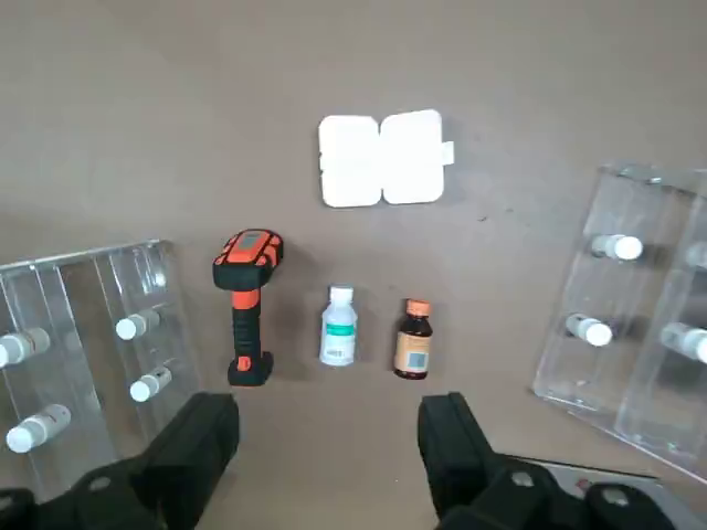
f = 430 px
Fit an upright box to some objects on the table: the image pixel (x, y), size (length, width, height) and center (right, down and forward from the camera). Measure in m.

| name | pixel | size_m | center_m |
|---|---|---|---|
| orange black power drill | [248, 261] | [0.178, 0.060, 0.116] | [-0.119, 0.048, 0.524] |
| brown bottle | [411, 359] | [0.097, 0.042, 0.042] | [0.078, 0.093, 0.552] |

